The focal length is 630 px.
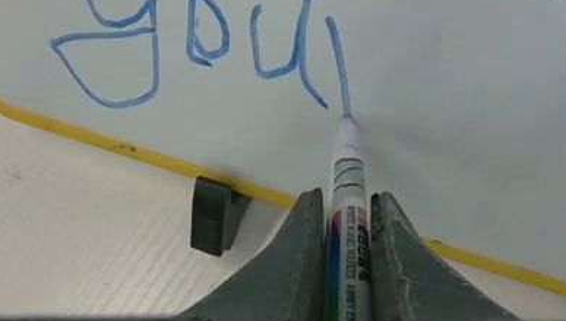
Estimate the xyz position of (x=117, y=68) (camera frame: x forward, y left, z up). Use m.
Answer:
(0.240, 0.060, 0.034)

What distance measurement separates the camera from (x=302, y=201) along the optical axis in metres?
0.137

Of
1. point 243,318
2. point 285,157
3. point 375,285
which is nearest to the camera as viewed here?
point 243,318

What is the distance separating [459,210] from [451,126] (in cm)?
3.4

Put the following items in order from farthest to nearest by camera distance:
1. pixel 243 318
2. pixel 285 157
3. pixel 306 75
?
pixel 285 157, pixel 306 75, pixel 243 318

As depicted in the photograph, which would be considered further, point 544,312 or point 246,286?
point 544,312

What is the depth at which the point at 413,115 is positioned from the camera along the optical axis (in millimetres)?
209

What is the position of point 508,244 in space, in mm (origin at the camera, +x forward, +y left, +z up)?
(223, -82, -30)

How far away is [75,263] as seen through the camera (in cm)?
26.7

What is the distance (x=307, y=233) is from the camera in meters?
0.113

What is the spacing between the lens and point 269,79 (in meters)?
0.220

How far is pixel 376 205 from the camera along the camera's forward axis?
13.5cm

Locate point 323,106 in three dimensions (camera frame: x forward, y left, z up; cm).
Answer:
(21.9, -1.5, 1.9)

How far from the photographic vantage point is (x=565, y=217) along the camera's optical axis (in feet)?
0.689

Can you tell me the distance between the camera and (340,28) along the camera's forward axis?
201 millimetres

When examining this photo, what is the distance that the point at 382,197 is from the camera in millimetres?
139

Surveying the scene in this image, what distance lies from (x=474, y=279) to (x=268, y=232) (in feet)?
0.281

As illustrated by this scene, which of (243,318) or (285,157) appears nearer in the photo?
(243,318)

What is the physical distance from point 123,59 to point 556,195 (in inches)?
6.34

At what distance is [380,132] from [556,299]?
0.103 meters

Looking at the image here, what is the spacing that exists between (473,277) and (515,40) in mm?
106
